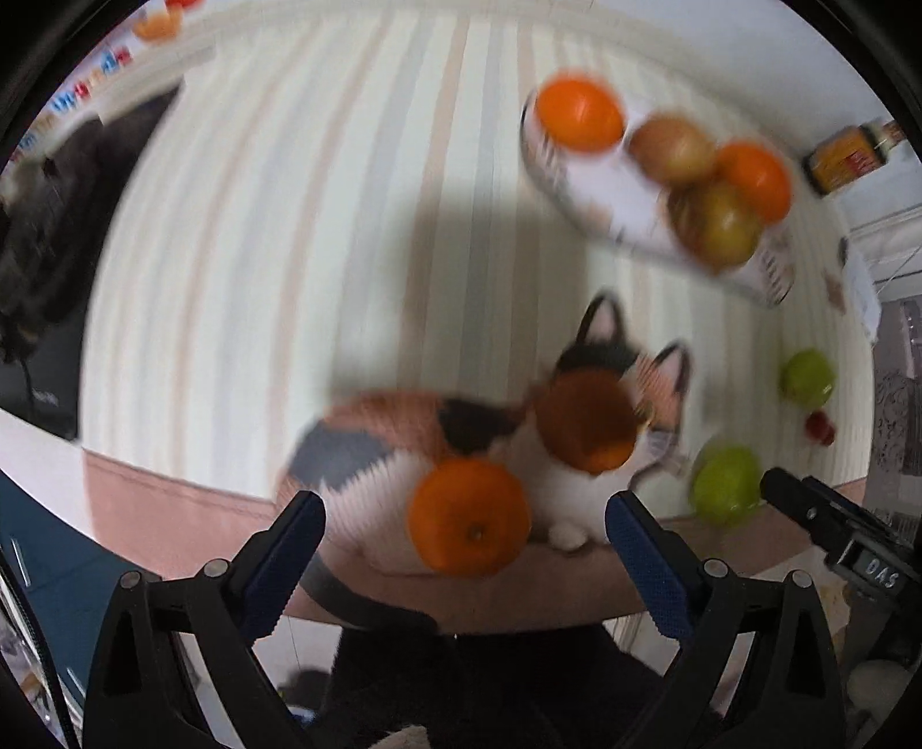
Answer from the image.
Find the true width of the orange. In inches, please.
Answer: 2.4
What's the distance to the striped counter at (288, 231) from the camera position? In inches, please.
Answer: 7.5
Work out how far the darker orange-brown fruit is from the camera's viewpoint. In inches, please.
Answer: 6.2
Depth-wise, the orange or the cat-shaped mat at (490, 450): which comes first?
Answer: orange
